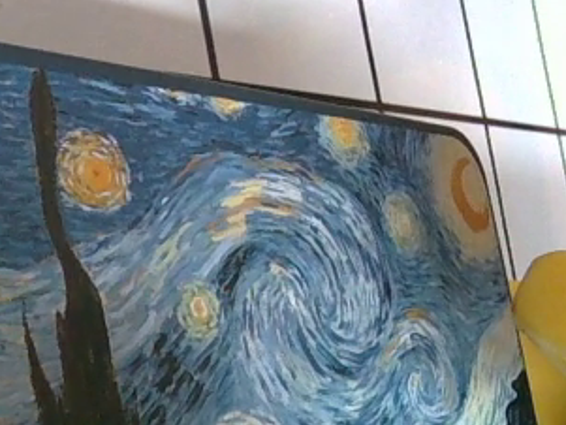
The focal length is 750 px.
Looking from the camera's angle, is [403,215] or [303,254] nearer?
[303,254]

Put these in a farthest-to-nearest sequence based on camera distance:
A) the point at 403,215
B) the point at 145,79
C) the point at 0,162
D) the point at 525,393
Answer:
the point at 525,393 > the point at 403,215 > the point at 145,79 > the point at 0,162

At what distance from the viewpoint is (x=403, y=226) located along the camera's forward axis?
0.173 metres

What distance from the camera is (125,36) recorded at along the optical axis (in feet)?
0.739

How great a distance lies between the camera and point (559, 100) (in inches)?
19.75

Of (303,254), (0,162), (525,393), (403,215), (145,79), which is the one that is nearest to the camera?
(0,162)

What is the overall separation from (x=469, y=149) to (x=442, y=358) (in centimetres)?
6.2

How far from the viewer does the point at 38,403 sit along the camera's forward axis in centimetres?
9.1

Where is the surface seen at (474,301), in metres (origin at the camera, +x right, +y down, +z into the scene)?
(0.047, 0.023, 0.191)

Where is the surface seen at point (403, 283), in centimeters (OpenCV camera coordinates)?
(2.6, 1.6, 16.7)

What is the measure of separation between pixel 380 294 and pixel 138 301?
0.216 ft

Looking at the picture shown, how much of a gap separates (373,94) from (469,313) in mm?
159

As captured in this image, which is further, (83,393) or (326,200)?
(326,200)

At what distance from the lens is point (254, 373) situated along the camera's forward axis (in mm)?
123

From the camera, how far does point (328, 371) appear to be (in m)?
0.139

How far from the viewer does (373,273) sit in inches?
6.24

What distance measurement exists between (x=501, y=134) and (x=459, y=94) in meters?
0.043

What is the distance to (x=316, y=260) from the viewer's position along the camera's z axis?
0.144 meters

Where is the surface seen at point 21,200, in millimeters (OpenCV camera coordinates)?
(-35, -2, 97)

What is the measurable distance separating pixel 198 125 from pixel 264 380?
0.146 ft

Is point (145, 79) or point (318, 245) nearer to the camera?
point (145, 79)

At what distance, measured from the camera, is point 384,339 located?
0.511 feet
